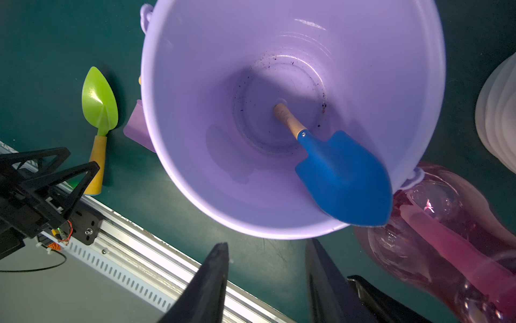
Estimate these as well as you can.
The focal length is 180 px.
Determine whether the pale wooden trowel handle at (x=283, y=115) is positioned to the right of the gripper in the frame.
yep
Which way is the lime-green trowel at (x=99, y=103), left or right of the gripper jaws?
left
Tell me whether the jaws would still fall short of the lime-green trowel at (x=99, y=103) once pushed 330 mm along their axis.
nope
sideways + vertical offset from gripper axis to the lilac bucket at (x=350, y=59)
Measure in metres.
right: 0.099, then up: 0.083
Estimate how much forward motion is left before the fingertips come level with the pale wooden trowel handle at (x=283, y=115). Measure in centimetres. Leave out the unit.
18.9
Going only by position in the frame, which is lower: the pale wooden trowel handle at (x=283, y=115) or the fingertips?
the fingertips
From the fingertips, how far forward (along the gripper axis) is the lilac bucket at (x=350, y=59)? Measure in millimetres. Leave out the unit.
158
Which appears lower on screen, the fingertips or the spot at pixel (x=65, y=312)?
the spot at pixel (x=65, y=312)
